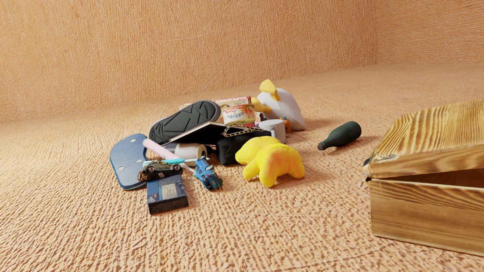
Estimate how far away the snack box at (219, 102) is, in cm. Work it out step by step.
Opposite edges: (178, 110), (251, 101)
True size across the line of sight: about 24.3 cm
Apparent size = sqrt((251 - 178)^2 + (110 - 101)^2) = 74 px
Focal length: about 350 px
Depth = focal length * true size / apparent size = 350 * 24.3 / 74 = 114.9 cm
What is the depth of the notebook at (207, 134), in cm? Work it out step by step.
Opposite edges: (169, 141), (246, 128)
True size across the line of sight: about 22.6 cm
Apparent size = sqrt((246 - 169)^2 + (141 - 128)^2) = 78 px
Depth = focal length * true size / apparent size = 350 * 22.6 / 78 = 101.4 cm
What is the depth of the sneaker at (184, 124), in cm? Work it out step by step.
Opposite edges: (148, 137), (219, 106)
True size across the line of sight: about 23.6 cm
Apparent size = sqrt((219 - 148)^2 + (137 - 106)^2) = 77 px
Depth = focal length * true size / apparent size = 350 * 23.6 / 77 = 107.3 cm
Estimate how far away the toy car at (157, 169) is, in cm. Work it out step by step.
Opposite edges: (137, 177), (182, 168)
True size across the line of sight: about 11.3 cm
Apparent size = sqrt((182 - 137)^2 + (177 - 168)^2) = 46 px
Depth = focal length * true size / apparent size = 350 * 11.3 / 46 = 86.0 cm
